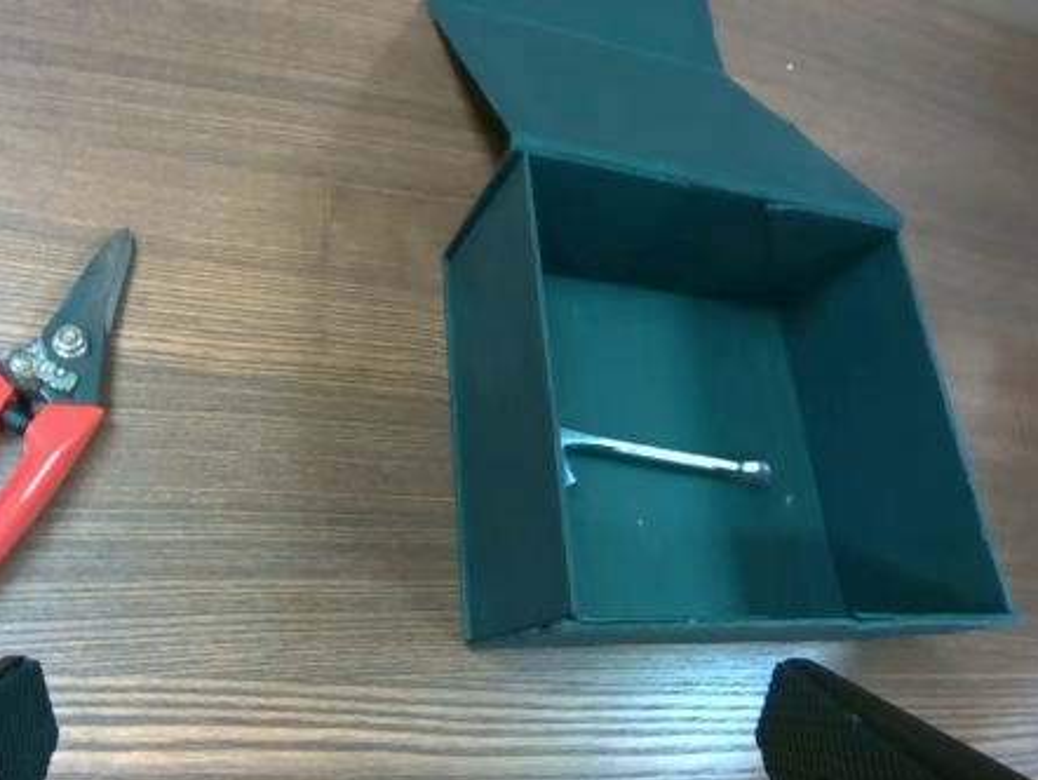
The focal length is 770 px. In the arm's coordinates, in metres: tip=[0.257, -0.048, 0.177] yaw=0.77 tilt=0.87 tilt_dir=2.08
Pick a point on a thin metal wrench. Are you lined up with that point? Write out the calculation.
Thin metal wrench: pixel (743, 471)
Spot straight below the gripper: (243, 709)
Offset right in the image ≈ 0.223 m
Offset up in the image ≈ 0.110 m
Image right, in the arm's axes = (cos(yaw), sin(yaw)) = (cos(0.77), sin(0.77)) = (0.718, 0.696)
Image up, in the arm's axes = (-sin(yaw), cos(yaw)) = (-0.696, 0.718)
Move = offset right × image right + offset up × image up = 0.223 × (0.718, 0.696) + 0.110 × (-0.696, 0.718) = (0.084, 0.234) m
New position = tip + move = (0.257, -0.048) + (0.084, 0.234) = (0.341, 0.186) m
Length of the move = √(0.084² + 0.234²) = 0.249 m
Lined up (within 0.02 m)? 0.249 ≥ 0.02, so no
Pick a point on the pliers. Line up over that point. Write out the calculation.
Pliers: pixel (27, 391)
Spot straight below the gripper: (243, 709)
Offset right in the image ≈ -0.086 m
Offset up in the image ≈ 0.105 m
Image right, in the arm's axes = (cos(yaw), sin(yaw)) = (cos(0.77), sin(0.77)) = (0.718, 0.696)
Image up, in the arm's axes = (-sin(yaw), cos(yaw)) = (-0.696, 0.718)
Move = offset right × image right + offset up × image up = -0.086 × (0.718, 0.696) + 0.105 × (-0.696, 0.718) = (-0.135, 0.016) m
New position = tip + move = (0.257, -0.048) + (-0.135, 0.016) = (0.122, -0.032) m
Length of the move = √((-0.135)² + 0.016²) = 0.136 m
Lined up before moving (within 0.02 m)? 0.136 ≥ 0.02, so no
